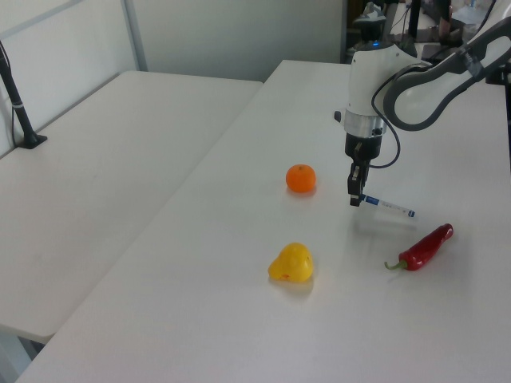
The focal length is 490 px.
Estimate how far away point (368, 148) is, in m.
1.004
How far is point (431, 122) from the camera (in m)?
0.860
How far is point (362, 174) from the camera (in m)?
1.047
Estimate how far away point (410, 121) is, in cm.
85.4
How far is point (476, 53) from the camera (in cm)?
79.3
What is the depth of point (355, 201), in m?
1.086
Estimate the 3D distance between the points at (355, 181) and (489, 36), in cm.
36.6
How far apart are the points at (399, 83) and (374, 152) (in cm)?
19.7
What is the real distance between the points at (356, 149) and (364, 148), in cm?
1.7
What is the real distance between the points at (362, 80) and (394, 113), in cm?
11.1
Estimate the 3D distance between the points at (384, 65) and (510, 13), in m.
0.220
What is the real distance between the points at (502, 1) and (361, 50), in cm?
24.4
